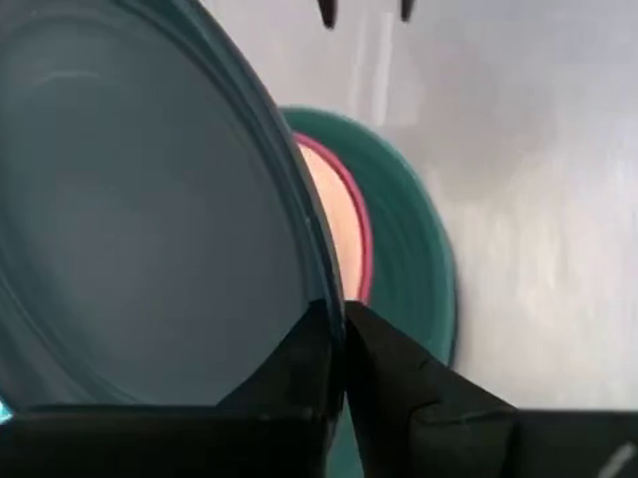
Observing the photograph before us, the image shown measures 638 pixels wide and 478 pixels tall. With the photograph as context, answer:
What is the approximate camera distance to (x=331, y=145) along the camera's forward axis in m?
0.27

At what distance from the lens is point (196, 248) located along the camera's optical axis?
0.12m

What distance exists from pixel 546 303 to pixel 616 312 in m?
0.03

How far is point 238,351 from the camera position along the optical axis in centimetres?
12.9

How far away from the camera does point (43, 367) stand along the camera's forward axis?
0.16 m

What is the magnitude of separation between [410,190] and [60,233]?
0.564 ft

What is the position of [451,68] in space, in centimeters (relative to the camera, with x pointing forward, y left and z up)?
(28.7, -8.6, 11.2)

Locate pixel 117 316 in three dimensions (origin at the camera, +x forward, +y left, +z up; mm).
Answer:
(145, 70, -27)

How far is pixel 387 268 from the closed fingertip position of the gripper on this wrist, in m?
0.14

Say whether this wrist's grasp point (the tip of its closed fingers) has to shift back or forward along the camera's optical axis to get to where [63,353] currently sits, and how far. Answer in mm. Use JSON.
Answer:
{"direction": "forward", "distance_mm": 49}

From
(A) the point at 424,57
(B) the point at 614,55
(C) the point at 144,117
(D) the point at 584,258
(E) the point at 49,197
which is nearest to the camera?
(C) the point at 144,117

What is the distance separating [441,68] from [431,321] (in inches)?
6.79

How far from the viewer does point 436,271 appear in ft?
0.74

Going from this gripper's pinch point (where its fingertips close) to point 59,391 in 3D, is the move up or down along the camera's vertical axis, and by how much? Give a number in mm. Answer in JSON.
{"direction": "down", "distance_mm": 39}

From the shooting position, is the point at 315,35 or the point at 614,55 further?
the point at 315,35

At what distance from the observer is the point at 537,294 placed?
0.734 feet

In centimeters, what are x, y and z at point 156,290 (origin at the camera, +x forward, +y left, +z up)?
(13.6, 5.3, -1.7)

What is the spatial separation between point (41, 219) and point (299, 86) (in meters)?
0.23

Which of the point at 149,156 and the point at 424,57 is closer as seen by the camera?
the point at 149,156

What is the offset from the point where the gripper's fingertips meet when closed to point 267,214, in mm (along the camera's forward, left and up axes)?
(2, 17, 27)

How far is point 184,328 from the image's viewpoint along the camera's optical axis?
5.33 inches

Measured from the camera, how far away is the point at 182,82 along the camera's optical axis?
10.7cm

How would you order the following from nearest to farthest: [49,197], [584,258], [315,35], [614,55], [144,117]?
[144,117] < [49,197] < [584,258] < [614,55] < [315,35]

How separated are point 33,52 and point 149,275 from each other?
0.243 feet

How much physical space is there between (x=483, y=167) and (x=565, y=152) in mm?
42

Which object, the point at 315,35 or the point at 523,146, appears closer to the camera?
the point at 523,146

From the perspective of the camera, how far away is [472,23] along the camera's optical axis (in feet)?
0.96
